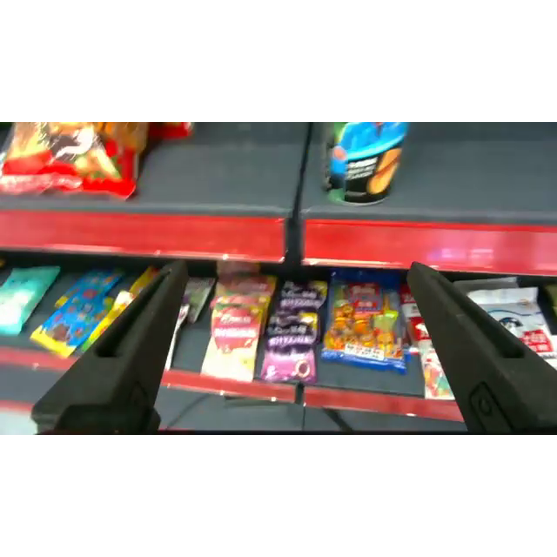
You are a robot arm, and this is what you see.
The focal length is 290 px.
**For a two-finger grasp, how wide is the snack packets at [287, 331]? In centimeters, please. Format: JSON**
{"result_cm": 11.3}

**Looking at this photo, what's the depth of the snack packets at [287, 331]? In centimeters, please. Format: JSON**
{"result_cm": 62.6}

